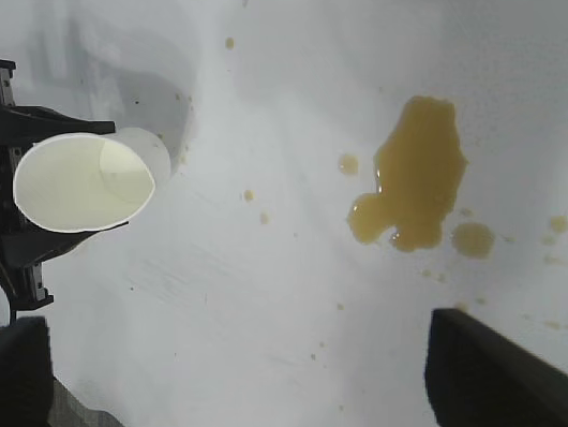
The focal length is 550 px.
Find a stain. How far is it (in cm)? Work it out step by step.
Pixel: (421, 162)
Endpoints: (374, 160), (457, 192)
Span in pixels = √((457 - 374)² + (192 - 160)²) = 89 px
True span ≈ 4.2 cm
Depth = focal length × true span / span in pixels = 550 × 4.2 / 89 = 26.0 cm
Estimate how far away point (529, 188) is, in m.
0.231
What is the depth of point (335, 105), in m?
0.289
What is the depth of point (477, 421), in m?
0.101
